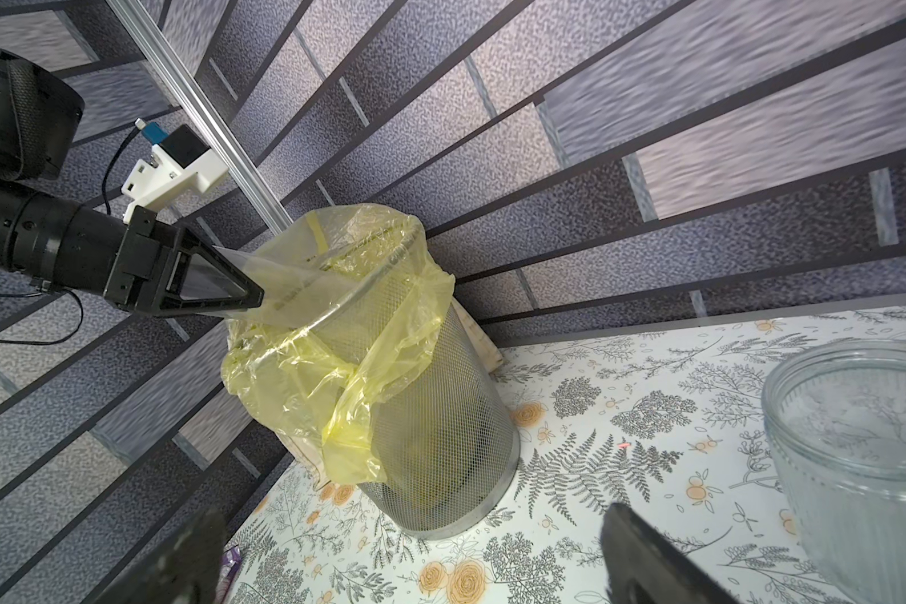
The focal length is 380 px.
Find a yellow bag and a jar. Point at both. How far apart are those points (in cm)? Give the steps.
Yellow bag: pixel (335, 343), depth ~ 30.3 cm
Jar: pixel (856, 398), depth ~ 19.1 cm
Offset in the image plane ~ 28.2 cm
Depth offset = 30.3 - 19.1 = 11.2 cm
Total distance = sqrt(offset in the image plane**2 + depth offset**2) = sqrt(28.2**2 + 11.2**2) = 30.3 cm
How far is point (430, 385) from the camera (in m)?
0.352
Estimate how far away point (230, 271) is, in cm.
31.8
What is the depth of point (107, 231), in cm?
27.8
